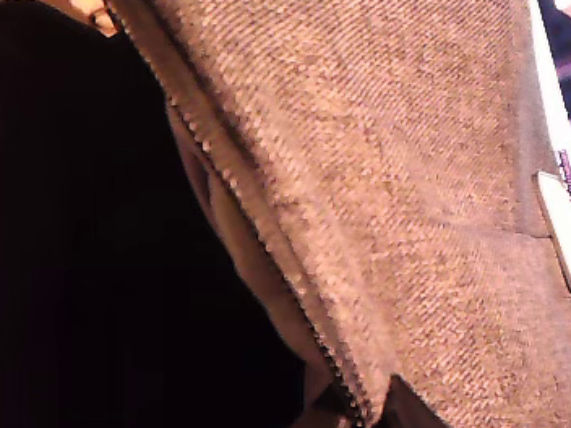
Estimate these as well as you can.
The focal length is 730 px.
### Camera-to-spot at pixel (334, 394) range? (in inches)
4.6

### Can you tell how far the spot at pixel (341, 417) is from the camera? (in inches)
4.3

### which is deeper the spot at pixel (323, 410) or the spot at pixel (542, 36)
spot at pixel (542, 36)

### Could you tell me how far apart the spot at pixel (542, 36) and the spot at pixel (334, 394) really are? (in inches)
19.4

